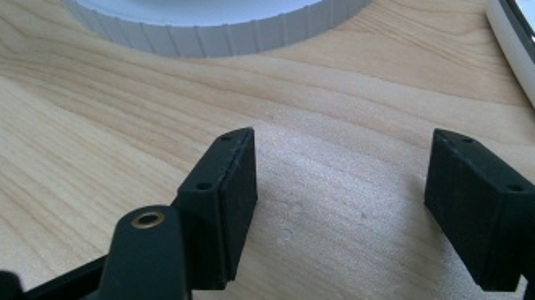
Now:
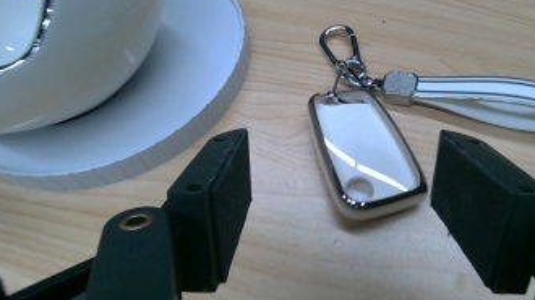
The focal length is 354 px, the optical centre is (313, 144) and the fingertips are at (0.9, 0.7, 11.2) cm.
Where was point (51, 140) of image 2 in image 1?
out of view
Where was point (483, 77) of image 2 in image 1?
out of view
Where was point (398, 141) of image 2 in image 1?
out of view
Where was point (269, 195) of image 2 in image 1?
[442, 94]
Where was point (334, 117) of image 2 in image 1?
[533, 13]
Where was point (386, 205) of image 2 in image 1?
out of view
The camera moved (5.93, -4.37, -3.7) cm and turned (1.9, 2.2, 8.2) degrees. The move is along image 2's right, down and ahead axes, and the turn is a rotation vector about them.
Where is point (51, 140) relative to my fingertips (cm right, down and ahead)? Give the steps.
In image 1: out of view, so can't triangulate
Depth by eye: about 17.1 cm
Right of the camera: about -12.9 cm
Down from the camera: about -0.2 cm
From the fingertips = (right, down, depth) - fingertips = (-12.9, -0.2, 17.1) - (0.9, 0.7, 11.2) = (-13.8, -0.9, 5.9) cm
If I closed now, would that point be between the fingertips? no
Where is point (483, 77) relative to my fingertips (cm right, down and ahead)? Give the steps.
In image 1: out of view, so can't triangulate
Depth by eye: about 17.7 cm
Right of the camera = (x - centre x) * depth / focal length = (483 - 313) * 17.7 / 354 = 8.5 cm
Down from the camera = (y - centre y) * depth / focal length = (77 - 144) * 17.7 / 354 = -3.3 cm
From the fingertips = (right, down, depth) - fingertips = (8.5, -3.3, 17.7) - (0.9, 0.7, 11.2) = (7.6, -4.0, 6.5) cm
If I closed now, would that point be between the fingertips? no
